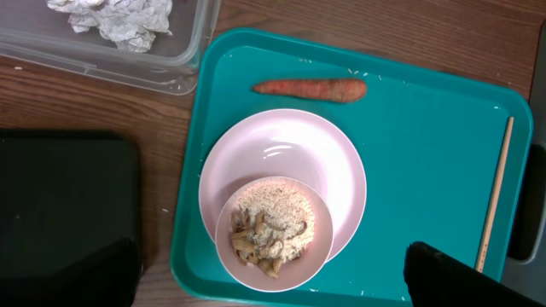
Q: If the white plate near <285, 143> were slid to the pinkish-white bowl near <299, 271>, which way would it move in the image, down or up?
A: down
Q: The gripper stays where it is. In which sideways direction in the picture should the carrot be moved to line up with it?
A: left
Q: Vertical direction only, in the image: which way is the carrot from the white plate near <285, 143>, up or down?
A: up
